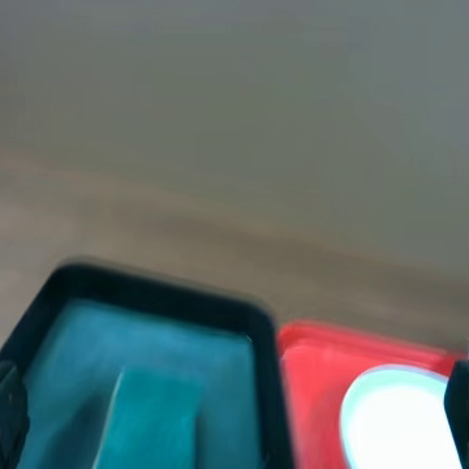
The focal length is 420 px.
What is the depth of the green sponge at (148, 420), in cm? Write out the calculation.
Actual span ≈ 5.1 cm
Edge pixels: (108, 418), (194, 424)
Apparent span = sqrt((194 - 108)^2 + (424 - 418)^2) = 86 px
Distance = focal length * actual span / apparent span = 420 * 5.1 / 86 = 24.9 cm
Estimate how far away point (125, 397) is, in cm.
25.9
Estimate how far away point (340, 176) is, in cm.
60.4
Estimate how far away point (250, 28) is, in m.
0.512
